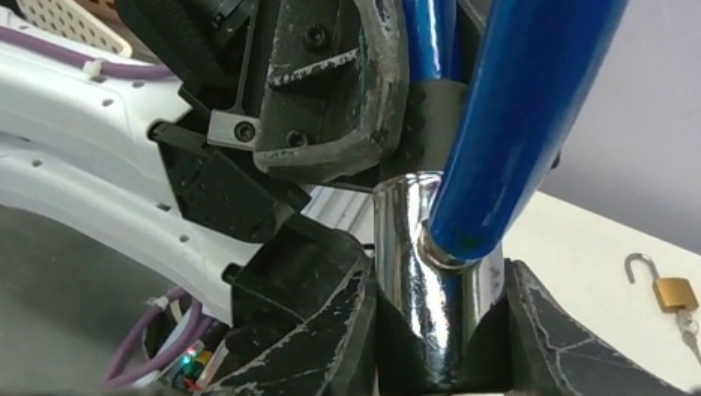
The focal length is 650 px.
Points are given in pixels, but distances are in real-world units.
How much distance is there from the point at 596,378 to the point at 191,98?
10.10 inches

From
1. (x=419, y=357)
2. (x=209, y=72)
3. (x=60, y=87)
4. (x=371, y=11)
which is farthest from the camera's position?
(x=60, y=87)

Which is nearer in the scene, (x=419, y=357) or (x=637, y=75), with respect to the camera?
(x=419, y=357)

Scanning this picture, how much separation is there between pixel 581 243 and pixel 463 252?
0.562 m

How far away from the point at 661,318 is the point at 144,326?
1.462 ft

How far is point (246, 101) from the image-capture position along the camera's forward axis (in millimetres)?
207

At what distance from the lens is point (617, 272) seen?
1.965ft

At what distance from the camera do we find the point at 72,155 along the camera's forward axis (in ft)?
1.334

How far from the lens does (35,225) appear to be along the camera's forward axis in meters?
0.576

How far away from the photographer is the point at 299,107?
17.6 centimetres

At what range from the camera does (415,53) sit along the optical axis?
0.133 metres

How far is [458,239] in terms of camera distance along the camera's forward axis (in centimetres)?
9.6

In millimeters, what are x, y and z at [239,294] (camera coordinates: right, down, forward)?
(-63, 57, 395)

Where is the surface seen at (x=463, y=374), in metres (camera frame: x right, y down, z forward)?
(0.020, 0.031, 0.111)

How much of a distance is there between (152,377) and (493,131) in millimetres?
470

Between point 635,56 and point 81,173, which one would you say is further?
point 635,56

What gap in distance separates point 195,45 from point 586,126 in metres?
0.459

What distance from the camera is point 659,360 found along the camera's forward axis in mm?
542

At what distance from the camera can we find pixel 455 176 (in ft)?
0.276

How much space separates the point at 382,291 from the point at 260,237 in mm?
218

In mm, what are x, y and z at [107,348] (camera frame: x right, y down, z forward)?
(-176, 111, 512)

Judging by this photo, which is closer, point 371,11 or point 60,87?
point 371,11

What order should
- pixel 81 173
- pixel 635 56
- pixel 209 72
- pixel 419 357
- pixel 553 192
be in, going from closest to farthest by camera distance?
pixel 419 357 < pixel 209 72 < pixel 81 173 < pixel 635 56 < pixel 553 192
